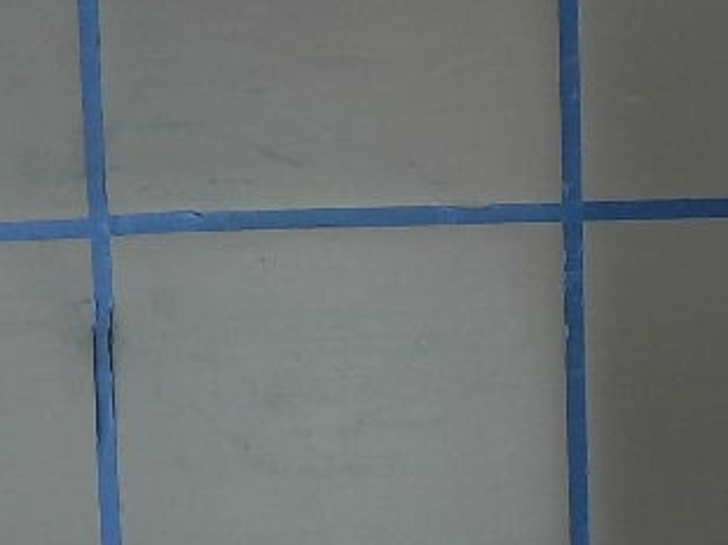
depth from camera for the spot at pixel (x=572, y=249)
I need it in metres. 0.53 metres
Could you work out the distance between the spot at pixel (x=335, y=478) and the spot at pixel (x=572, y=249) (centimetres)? 17 centimetres
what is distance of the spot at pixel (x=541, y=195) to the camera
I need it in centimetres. 53 centimetres
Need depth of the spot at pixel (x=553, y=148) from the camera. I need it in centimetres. 53 centimetres
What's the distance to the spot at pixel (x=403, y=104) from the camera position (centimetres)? 53 centimetres
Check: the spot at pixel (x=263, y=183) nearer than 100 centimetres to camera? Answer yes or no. yes
